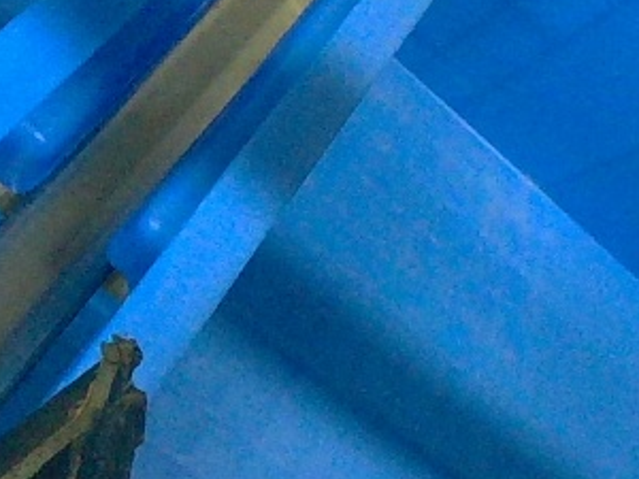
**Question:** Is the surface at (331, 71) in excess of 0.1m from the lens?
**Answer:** Yes.

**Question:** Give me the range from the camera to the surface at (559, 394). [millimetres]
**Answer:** 424

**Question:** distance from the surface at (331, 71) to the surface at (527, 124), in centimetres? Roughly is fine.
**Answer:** 22

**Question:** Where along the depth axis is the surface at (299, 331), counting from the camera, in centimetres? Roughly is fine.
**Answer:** 37

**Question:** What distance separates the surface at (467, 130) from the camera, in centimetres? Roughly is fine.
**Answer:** 43

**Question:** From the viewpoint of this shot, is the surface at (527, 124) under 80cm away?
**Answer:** Yes.

